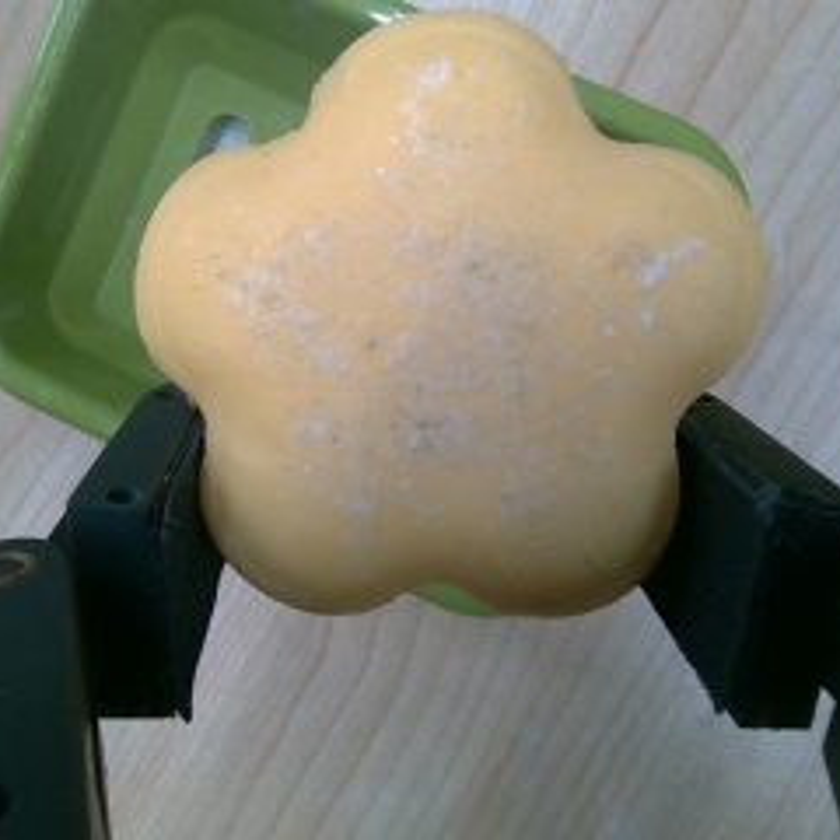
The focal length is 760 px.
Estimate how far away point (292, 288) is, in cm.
6.4
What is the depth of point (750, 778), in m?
0.166
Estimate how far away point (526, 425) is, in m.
0.066
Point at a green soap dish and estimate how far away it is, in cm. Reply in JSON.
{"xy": [162, 71], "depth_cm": 15.2}
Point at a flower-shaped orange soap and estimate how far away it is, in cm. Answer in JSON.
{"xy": [453, 281], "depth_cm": 6.4}
